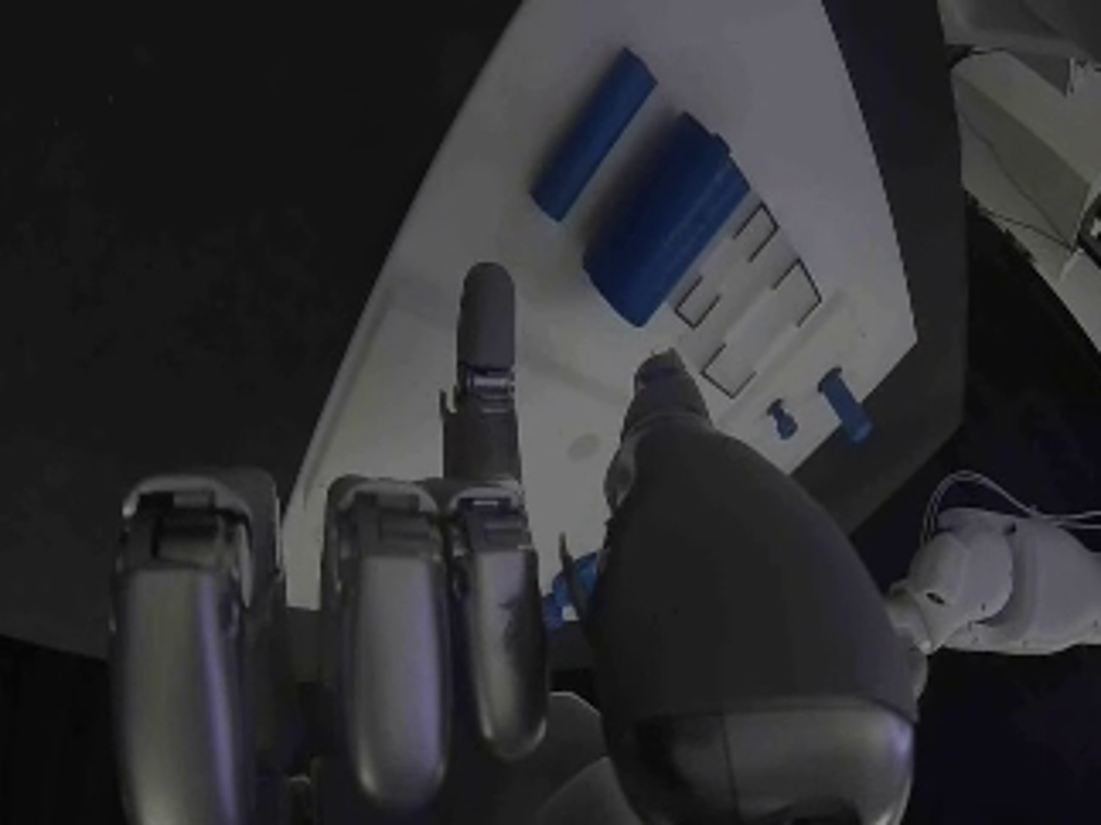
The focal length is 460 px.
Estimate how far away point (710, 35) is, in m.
0.130
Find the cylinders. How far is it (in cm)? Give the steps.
Position in the image: (649, 192)
Opposite edges: (604, 294), (722, 140)
Size in pixels = √((722 − 604)² + (294 − 140)²) = 194 px
True size ≈ 5.9 cm
Depth = focal length × true size / size in pixels = 460 × 5.9 / 194 = 14.0 cm
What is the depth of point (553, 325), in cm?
19.1
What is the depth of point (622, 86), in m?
0.121
